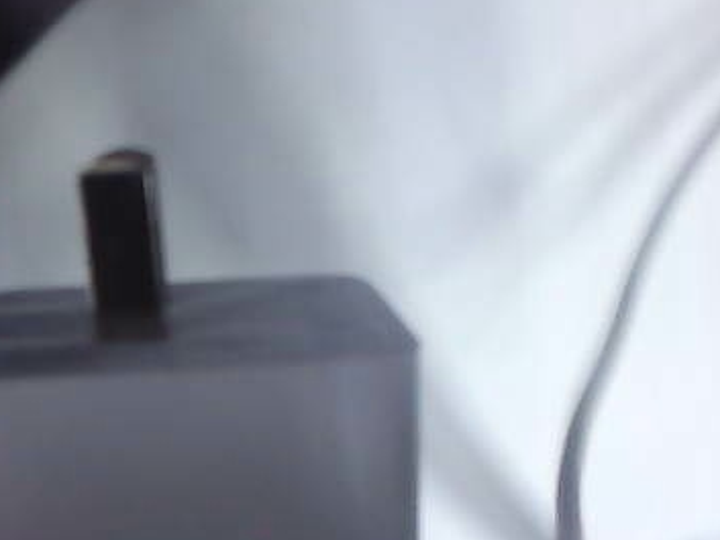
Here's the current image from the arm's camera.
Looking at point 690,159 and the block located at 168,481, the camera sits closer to the block located at 168,481.
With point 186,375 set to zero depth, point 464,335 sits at 13.5 cm.
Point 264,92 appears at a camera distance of 18.6 cm.
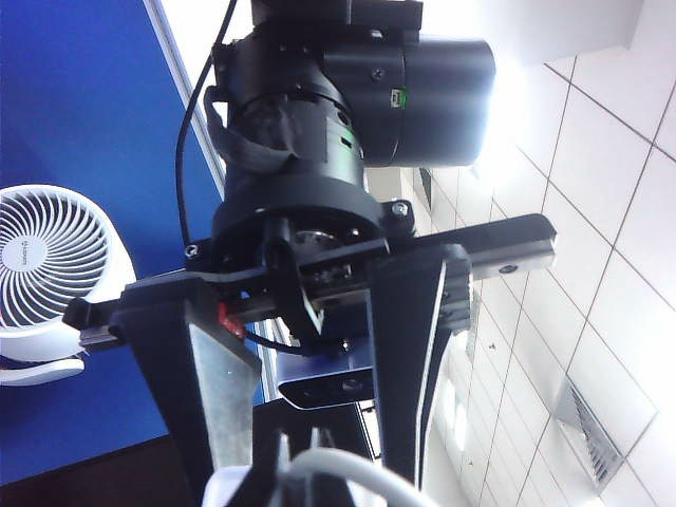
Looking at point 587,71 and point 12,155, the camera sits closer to point 12,155.
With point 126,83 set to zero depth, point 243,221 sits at -41.7 cm.
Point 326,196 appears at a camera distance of 16.5 cm.
